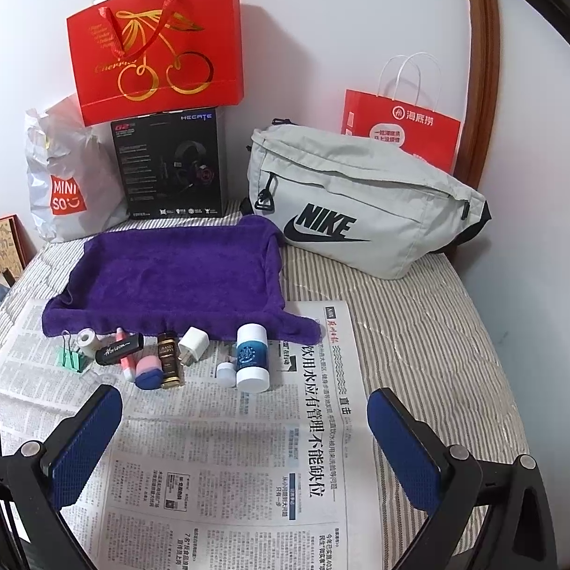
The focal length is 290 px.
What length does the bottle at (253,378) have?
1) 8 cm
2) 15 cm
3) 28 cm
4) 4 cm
1) 8 cm
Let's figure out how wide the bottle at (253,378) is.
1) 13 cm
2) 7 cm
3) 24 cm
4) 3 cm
4) 3 cm
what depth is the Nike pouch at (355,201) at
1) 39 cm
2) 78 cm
1) 39 cm
